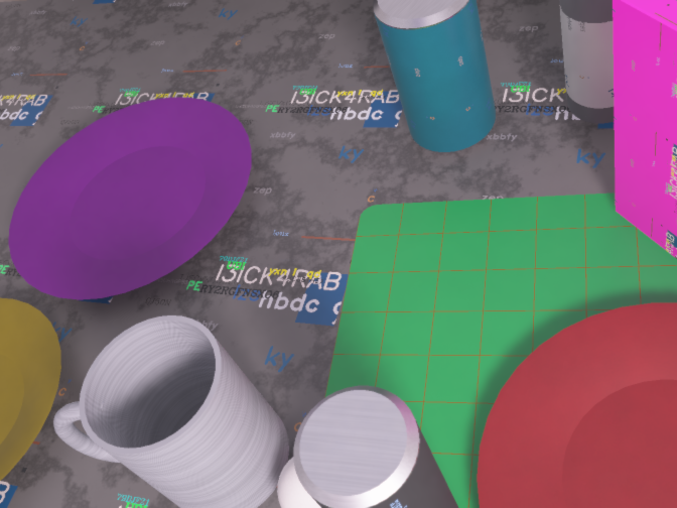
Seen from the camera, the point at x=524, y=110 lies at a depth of 58.2 centimetres.
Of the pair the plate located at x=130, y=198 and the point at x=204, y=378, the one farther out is the plate located at x=130, y=198.
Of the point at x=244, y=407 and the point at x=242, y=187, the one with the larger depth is the point at x=242, y=187.
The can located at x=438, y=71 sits 51.2 centimetres from the camera.
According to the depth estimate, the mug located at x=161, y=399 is 47.0 centimetres from the camera.
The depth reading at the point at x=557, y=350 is 44.5 centimetres.
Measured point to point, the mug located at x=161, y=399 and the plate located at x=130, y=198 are 22.6 centimetres apart.
